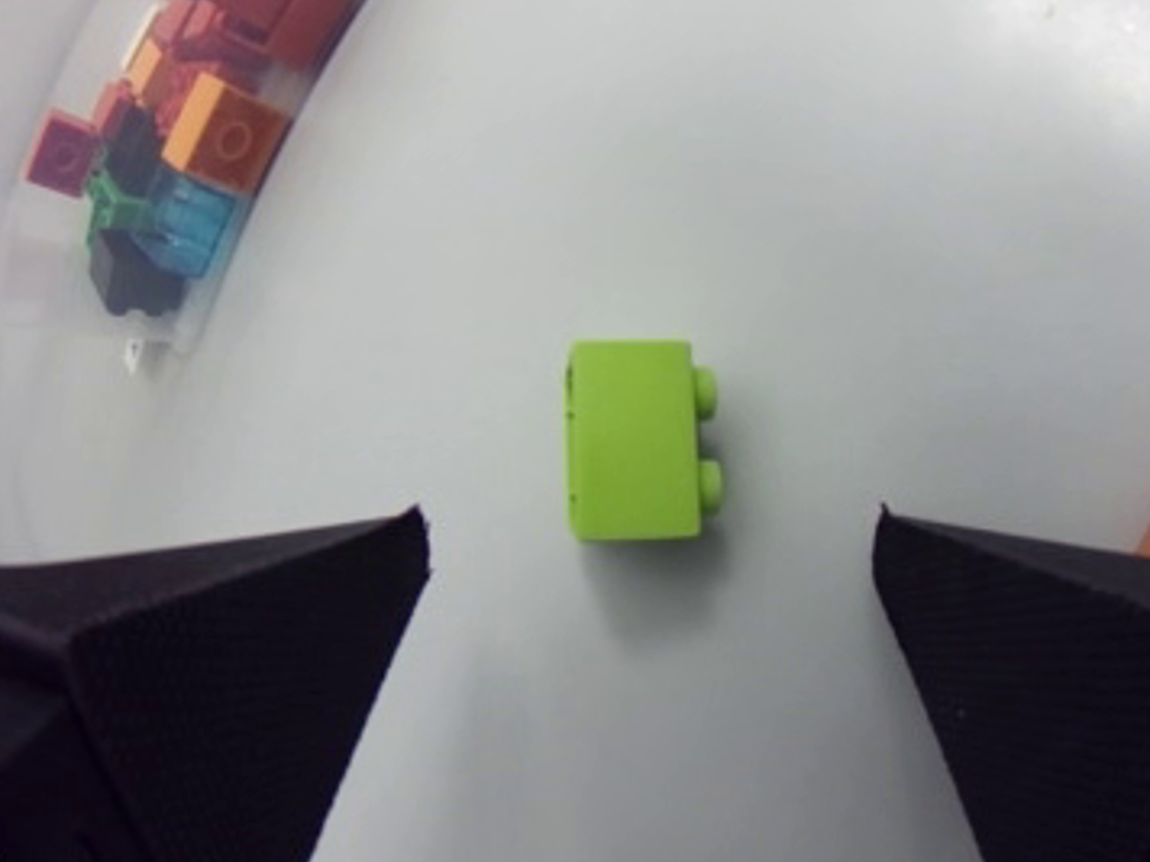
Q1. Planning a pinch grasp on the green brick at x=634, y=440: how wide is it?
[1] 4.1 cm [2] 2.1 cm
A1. 2

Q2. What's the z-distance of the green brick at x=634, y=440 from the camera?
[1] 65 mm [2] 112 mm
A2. 2

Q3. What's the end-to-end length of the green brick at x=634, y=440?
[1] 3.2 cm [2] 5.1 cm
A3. 1

